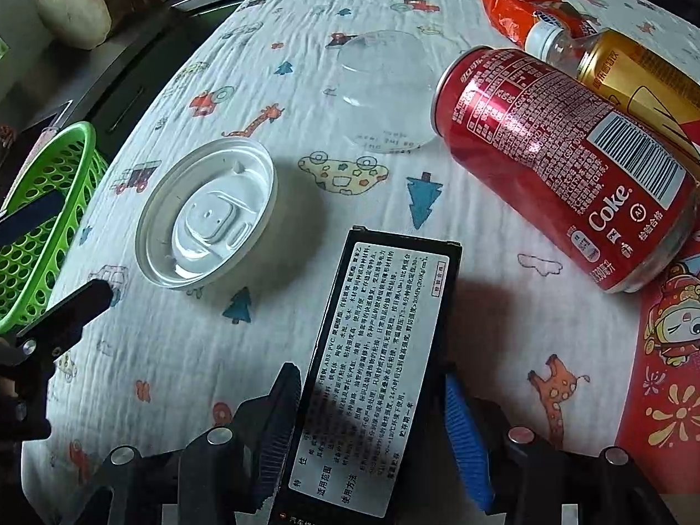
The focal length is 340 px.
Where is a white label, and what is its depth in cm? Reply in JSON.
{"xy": [373, 380], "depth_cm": 11.1}
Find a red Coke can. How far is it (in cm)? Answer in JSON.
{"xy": [567, 169], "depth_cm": 9.5}
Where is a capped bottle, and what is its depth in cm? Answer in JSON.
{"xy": [547, 40], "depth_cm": 13.7}
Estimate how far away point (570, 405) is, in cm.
11.9
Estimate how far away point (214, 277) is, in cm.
15.4
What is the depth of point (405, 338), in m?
0.11
